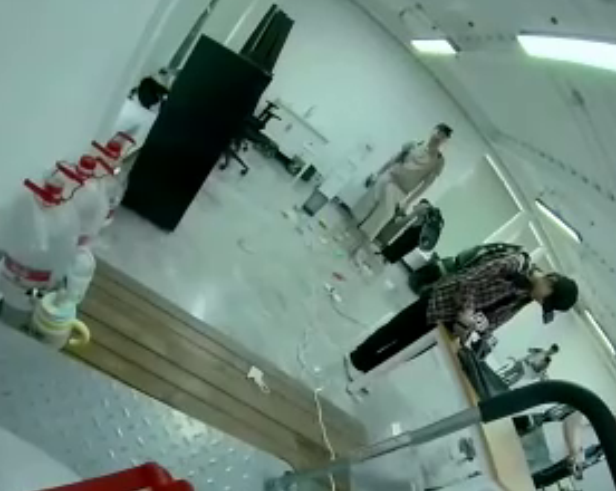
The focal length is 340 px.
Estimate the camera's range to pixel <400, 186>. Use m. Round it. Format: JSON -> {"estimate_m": 4.41}
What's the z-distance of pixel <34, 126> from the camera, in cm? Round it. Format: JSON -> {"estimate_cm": 82}
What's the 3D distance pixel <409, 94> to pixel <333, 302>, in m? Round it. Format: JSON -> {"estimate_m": 3.62}
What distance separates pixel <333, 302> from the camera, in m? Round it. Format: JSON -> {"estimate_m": 3.06}
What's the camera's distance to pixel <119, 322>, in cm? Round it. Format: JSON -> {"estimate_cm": 110}
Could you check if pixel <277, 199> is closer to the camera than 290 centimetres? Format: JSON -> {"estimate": false}
